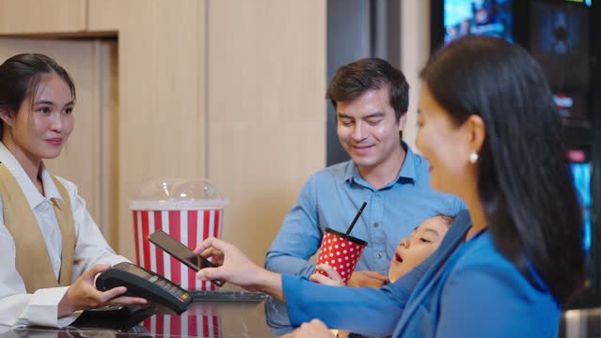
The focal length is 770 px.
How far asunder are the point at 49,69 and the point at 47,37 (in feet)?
6.42

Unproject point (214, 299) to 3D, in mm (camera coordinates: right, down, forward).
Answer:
(-242, 372, 2164)

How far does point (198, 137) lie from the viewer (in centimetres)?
377

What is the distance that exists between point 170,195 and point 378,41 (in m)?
1.64

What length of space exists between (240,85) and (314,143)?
0.46 meters

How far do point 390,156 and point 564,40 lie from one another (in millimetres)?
2364

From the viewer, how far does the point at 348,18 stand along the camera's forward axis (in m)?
3.80

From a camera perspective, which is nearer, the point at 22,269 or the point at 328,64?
the point at 22,269

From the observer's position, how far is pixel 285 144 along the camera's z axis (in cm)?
377

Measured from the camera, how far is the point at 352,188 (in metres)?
2.77

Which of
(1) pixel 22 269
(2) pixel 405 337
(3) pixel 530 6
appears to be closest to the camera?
(2) pixel 405 337

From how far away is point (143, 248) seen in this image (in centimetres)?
241

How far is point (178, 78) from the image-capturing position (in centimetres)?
378

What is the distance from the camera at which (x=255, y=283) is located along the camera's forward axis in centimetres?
175

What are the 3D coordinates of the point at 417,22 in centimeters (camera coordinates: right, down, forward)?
(61, -77, 406)

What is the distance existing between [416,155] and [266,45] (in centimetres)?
124

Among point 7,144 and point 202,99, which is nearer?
point 7,144

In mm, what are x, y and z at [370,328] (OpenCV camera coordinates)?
(149, 342, 1646)

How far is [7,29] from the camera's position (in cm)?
389

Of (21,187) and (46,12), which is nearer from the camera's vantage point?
(21,187)

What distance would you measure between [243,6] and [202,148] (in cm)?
73

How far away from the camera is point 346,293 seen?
66.2 inches

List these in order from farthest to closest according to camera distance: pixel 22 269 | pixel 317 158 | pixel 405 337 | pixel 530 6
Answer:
pixel 530 6 > pixel 317 158 > pixel 22 269 > pixel 405 337
